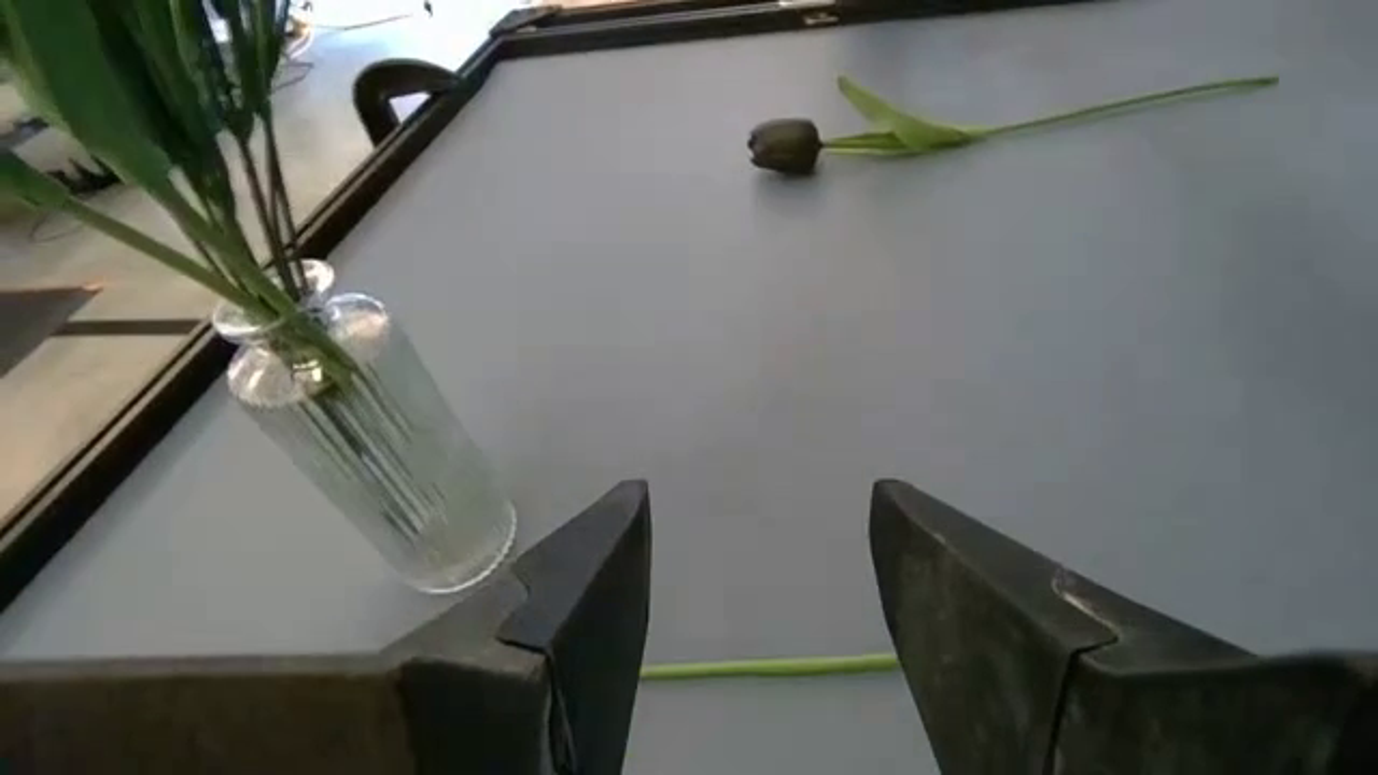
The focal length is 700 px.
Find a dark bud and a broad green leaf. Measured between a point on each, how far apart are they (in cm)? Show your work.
Dark bud: pixel (782, 143), depth ~ 43.5 cm
Broad green leaf: pixel (926, 136), depth ~ 43.7 cm
Gap across the image ~ 9.2 cm
Depth gap = 43.7 - 43.5 = 0.2 cm
Total distance = sqrt(gap across the image**2 + depth gap**2) = sqrt(9.2**2 + 0.2**2) = 9.2 cm
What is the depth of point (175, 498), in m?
0.338
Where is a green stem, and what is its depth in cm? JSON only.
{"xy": [873, 664], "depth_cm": 23.0}
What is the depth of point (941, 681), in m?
0.082
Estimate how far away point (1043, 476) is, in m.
0.269
